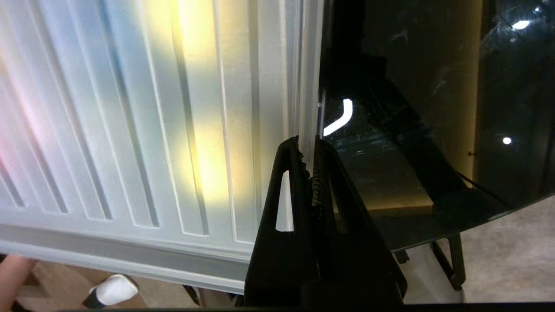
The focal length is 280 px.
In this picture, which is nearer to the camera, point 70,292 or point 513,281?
point 513,281

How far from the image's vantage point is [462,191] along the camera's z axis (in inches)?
8.41

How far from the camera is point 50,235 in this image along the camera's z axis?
21.8cm

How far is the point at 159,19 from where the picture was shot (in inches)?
5.92

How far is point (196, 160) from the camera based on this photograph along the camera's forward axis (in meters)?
0.177

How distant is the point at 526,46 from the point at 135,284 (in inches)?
48.38

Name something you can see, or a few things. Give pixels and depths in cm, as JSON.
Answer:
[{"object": "lid", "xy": [143, 121], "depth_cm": 17.4}]

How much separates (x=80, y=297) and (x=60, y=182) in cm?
131.8

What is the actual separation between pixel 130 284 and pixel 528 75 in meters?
1.220

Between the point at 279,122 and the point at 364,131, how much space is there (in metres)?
0.076

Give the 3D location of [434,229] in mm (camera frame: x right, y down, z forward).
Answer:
(132, 62, 234)

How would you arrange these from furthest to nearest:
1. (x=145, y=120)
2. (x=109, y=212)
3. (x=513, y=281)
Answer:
(x=513, y=281) → (x=109, y=212) → (x=145, y=120)

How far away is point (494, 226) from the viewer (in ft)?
2.172

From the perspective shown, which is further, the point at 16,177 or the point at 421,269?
the point at 421,269

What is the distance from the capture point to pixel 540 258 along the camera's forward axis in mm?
674

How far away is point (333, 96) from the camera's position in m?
0.196

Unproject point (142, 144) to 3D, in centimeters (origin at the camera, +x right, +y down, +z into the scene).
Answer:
(-8.7, -0.8, 17.9)

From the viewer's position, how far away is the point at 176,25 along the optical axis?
150 millimetres
